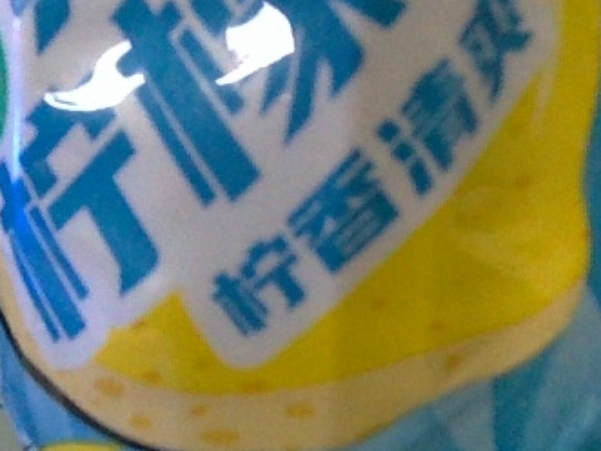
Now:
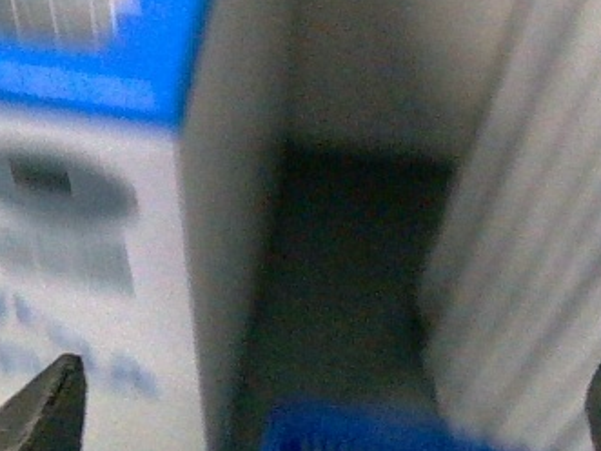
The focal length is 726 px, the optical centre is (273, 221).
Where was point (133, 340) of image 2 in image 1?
hidden
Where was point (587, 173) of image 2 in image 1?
hidden
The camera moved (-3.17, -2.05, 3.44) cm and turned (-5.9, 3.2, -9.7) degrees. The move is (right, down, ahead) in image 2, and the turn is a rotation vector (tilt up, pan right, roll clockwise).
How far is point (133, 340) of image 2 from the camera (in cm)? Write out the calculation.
In image 1: hidden, so can't triangulate
Estimated depth ≈ 52.8 cm
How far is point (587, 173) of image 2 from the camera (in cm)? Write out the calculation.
In image 1: hidden, so can't triangulate
Estimated depth ≈ 61.9 cm
